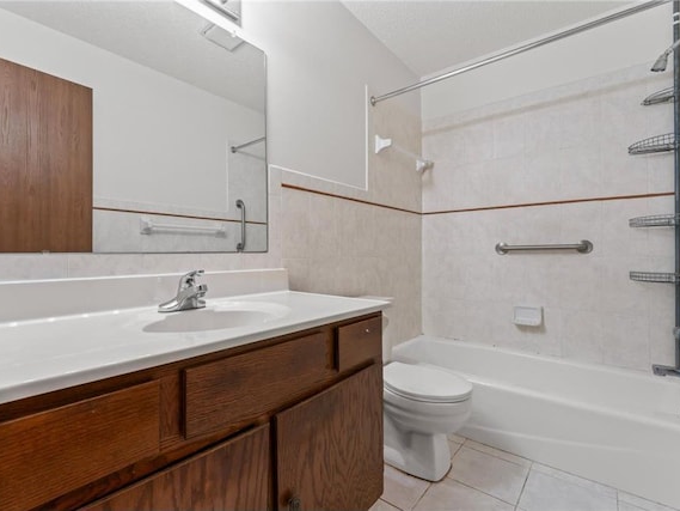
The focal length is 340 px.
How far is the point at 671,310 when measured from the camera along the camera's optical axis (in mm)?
1774

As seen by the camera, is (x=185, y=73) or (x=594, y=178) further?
(x=594, y=178)

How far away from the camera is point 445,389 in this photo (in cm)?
147

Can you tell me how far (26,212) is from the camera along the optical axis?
2.73 feet

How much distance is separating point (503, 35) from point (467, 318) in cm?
182

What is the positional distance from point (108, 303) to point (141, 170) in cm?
43

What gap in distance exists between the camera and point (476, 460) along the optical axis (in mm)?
1614

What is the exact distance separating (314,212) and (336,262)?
29 centimetres

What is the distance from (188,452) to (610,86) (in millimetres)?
2568

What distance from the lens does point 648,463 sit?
1.36 m

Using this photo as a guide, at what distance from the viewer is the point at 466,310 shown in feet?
7.85

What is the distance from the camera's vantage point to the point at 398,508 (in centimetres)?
131

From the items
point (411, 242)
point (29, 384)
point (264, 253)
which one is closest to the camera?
point (29, 384)

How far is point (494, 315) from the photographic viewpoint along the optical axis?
228 centimetres

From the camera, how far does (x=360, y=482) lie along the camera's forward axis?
3.52ft

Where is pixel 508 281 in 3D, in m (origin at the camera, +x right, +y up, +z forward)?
(1.10, -0.17, 2.23)

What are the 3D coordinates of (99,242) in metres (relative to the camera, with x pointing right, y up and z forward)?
(-0.70, 0.04, 0.96)

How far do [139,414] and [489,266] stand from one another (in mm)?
2215

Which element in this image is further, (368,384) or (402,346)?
(402,346)

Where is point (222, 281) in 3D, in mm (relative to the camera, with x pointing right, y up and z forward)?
(-424, -95, 1198)

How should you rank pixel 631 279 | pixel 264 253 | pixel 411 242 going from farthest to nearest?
pixel 411 242 → pixel 631 279 → pixel 264 253

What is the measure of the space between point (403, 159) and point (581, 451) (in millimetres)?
1843
